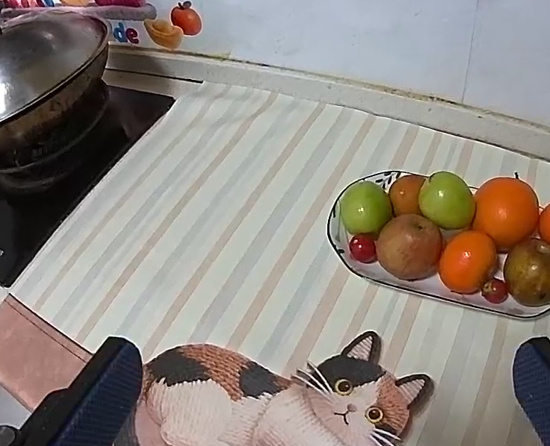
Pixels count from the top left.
Please determine how far apart the surface at [259, 258] and the surface at [69, 104] are.
Answer: ~328 millimetres
How distant is the surface at [258, 367] from the surface at [104, 1]?
Answer: About 679 millimetres, straight-line.
distance the surface at [340, 79] and the surface at [169, 318]
Answer: ~400 millimetres
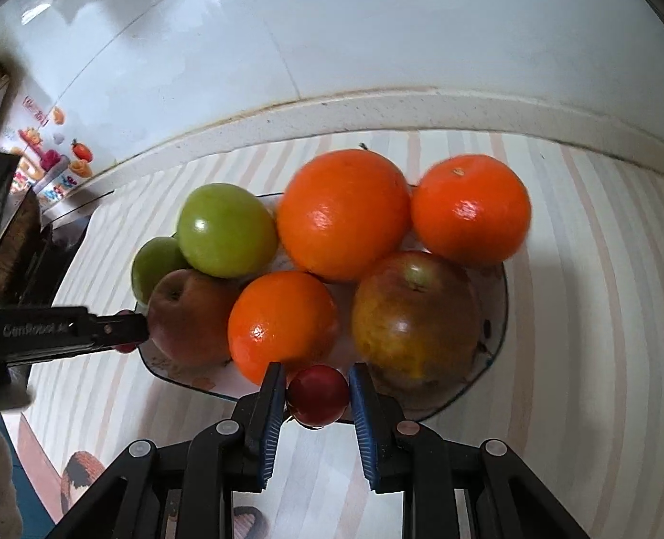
Please determine how far apart the surface at [333, 277] and the surface at [318, 457] are.
Answer: ~102 millimetres
How distant is the surface at [478, 231] from the surface at [265, 251]?
Answer: About 107 millimetres, straight-line.
distance the surface at [510, 370] and the surface at [357, 232]
Answer: ~117 millimetres
